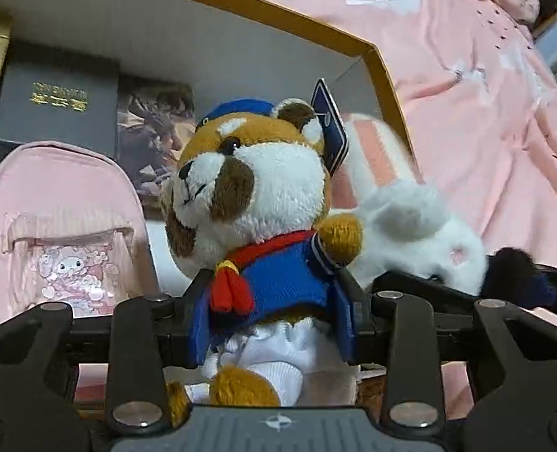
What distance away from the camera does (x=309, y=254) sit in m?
0.13

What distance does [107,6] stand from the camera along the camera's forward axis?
8.98 inches

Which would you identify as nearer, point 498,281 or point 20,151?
point 498,281

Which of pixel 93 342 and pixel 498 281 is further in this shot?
pixel 498 281

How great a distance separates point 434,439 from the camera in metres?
0.06

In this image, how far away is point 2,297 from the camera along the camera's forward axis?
16.5 cm

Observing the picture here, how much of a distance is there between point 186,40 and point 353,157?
147mm

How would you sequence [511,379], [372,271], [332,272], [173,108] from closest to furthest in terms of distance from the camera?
[511,379] < [332,272] < [372,271] < [173,108]

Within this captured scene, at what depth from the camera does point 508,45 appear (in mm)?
869

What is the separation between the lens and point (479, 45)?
79.2cm

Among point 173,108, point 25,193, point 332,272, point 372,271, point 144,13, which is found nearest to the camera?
point 332,272

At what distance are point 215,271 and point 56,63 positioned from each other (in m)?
0.19

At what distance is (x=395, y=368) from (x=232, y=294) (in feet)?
0.20

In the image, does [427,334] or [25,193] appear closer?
[427,334]

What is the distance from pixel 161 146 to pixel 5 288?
141mm

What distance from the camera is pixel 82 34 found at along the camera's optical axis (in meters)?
0.24

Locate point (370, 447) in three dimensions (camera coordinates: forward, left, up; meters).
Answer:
(0.059, -0.013, -0.031)

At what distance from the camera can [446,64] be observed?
623 mm

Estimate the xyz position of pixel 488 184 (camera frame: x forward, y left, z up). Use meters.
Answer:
(0.358, -0.172, 0.031)

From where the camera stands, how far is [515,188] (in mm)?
361

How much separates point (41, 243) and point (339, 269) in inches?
5.01

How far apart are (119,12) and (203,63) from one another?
7.1 centimetres

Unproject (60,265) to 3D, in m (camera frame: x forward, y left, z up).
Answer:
(0.184, 0.092, -0.019)
